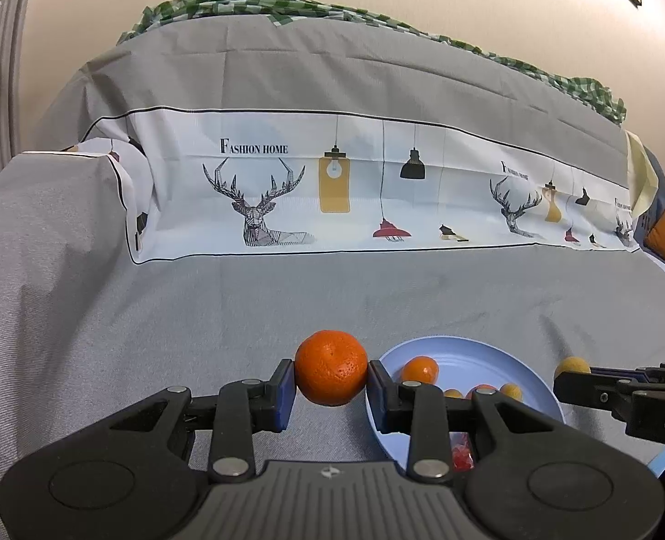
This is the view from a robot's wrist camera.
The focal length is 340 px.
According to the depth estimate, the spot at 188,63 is 51.3 cm from the camera.
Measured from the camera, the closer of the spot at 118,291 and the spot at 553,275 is the spot at 118,291.
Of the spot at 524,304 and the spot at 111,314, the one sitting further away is the spot at 524,304.
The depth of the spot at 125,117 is 48.9 cm.
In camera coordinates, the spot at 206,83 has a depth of 53.3 cm.
